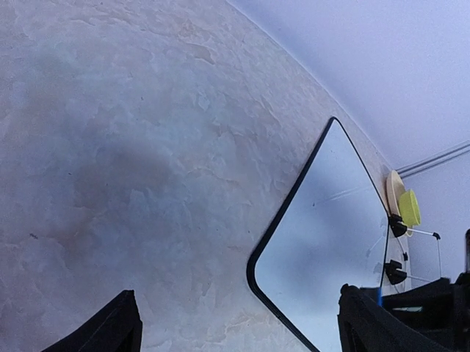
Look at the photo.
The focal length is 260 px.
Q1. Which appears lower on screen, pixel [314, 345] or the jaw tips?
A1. pixel [314, 345]

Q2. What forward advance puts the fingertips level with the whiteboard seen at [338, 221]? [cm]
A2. 24.1

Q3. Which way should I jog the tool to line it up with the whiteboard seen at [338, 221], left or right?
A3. right

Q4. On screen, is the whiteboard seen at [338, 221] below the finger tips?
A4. no

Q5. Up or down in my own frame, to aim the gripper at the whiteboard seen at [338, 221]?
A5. down

